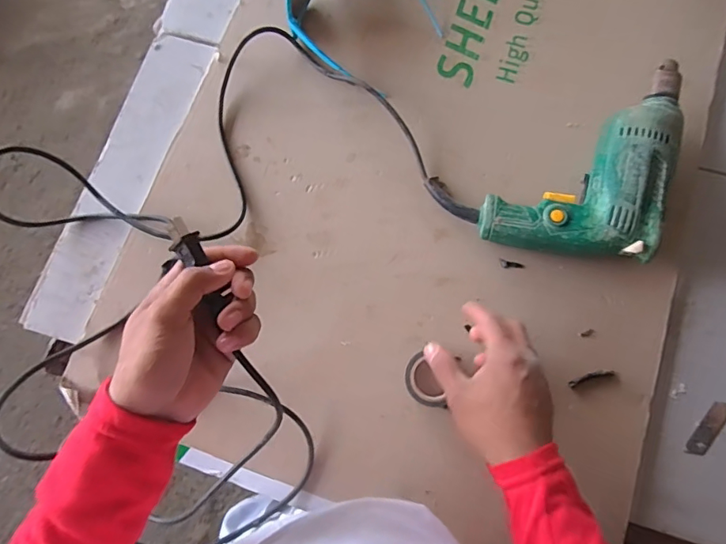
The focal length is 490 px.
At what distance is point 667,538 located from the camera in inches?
17.91

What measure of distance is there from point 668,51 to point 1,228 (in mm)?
1636

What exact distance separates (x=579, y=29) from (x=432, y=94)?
0.188 m

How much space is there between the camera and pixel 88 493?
30.1 centimetres

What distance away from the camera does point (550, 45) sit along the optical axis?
541 mm

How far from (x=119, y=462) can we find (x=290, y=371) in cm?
21.1

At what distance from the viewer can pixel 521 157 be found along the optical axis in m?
0.517

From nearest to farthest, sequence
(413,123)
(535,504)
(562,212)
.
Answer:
(535,504) → (562,212) → (413,123)

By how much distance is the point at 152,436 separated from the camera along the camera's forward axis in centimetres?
31.4

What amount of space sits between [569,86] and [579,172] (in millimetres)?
109

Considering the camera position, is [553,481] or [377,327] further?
[377,327]

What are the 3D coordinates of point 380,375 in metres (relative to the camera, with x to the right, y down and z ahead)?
(0.017, 0.102, 0.488)

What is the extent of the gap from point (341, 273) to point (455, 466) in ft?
0.714

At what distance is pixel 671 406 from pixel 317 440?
0.345 m

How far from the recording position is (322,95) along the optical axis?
54.3cm

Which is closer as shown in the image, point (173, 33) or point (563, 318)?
point (563, 318)

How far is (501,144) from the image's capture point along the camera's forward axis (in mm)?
523

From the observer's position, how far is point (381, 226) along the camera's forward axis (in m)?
0.514

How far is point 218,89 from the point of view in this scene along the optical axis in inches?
21.36

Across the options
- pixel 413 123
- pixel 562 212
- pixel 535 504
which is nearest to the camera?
pixel 535 504

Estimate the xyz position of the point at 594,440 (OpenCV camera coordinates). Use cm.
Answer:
(21.8, 15.8, 46.6)

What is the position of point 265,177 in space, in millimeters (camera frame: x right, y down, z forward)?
(-107, -104, 532)

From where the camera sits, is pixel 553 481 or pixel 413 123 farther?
pixel 413 123
